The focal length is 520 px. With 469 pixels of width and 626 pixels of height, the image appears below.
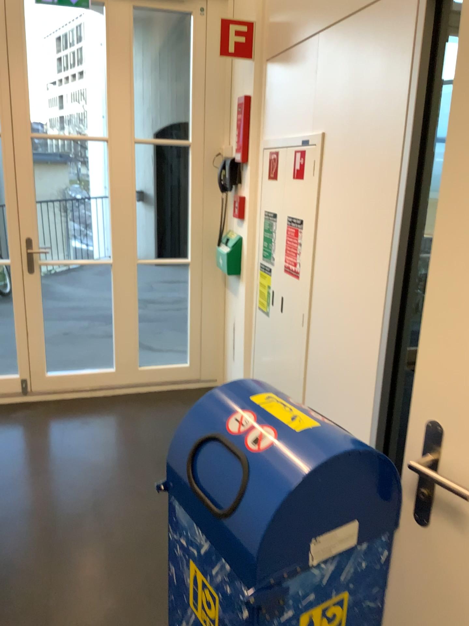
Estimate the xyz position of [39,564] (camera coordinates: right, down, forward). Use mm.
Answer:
(-778, 1034, 2094)

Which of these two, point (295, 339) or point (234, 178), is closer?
point (295, 339)

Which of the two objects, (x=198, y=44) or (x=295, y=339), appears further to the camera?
(x=198, y=44)

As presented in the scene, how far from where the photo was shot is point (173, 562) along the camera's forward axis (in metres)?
1.28

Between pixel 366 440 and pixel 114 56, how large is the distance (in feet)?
8.79

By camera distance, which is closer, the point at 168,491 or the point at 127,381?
the point at 168,491

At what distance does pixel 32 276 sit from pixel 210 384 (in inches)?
56.4

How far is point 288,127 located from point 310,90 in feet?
0.92

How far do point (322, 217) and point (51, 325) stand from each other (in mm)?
3446

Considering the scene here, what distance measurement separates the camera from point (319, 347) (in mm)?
2338

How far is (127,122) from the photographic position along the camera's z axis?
10.9 feet

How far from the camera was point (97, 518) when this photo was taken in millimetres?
2381

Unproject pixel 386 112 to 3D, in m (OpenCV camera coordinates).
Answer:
(0.51, -0.64, 1.74)

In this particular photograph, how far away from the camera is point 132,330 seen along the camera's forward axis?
3625mm

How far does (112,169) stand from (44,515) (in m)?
2.05

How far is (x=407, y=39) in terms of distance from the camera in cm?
160

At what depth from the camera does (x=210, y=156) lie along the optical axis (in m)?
3.51

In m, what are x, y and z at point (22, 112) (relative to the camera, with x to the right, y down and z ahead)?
(-1.31, -1.20, 3.24)

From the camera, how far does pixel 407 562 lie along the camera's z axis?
1.11 metres

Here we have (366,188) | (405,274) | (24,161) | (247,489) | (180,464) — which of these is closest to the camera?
(247,489)

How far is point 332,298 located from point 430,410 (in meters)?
1.21

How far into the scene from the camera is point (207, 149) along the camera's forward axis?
3.49 metres

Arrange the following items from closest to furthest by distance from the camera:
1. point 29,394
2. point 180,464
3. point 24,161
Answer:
point 180,464, point 24,161, point 29,394
